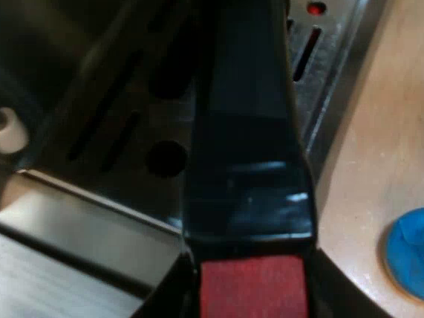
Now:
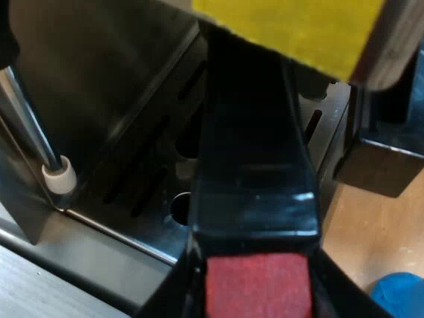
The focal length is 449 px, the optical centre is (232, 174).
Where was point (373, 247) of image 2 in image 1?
[392, 182]
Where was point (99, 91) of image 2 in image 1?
[41, 27]
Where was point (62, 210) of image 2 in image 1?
[20, 172]
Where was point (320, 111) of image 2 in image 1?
[318, 30]
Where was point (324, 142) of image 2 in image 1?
[324, 64]
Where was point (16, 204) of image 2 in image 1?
out of view
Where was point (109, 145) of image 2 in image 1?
[71, 93]
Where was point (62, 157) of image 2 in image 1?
[1, 110]
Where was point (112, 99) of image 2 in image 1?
[63, 36]
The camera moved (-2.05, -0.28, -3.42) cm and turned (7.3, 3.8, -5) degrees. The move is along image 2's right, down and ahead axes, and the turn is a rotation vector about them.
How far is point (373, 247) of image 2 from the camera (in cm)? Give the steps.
Match in image 1: (392, 182)
Lens distortion: small
With the camera's turn undone = (392, 182) rotated by (-7.3, -3.8, 5) degrees = (357, 251)
Parallax in x = 357 - 373 = -16 px
Pixels from centre = 357 - 232 = 125 px
Depth = (focal length × move right - pixels from centre × move ahead) / parallax = (449 × (-2.05) - 125 × (-3.42)) / (-16) = (-920.45 - (-427.5)) / (-16) = -492.95 / (-16) = 30.8 cm
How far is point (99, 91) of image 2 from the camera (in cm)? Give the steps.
Match in image 1: (41, 27)
Lens distortion: small
With the camera's turn undone = (41, 27) rotated by (-7.3, -3.8, 5) degrees = (24, 68)
Parallax in x = 24 - 99 = -75 px
Pixels from centre = 24 - 232 = -208 px
Depth = (focal length × move right - pixels from centre × move ahead) / parallax = (449 × (-2.05) - (-208) × (-3.42)) / (-75) = (-920.45 - 711.36) / (-75) = -1631.81 / (-75) = 21.8 cm
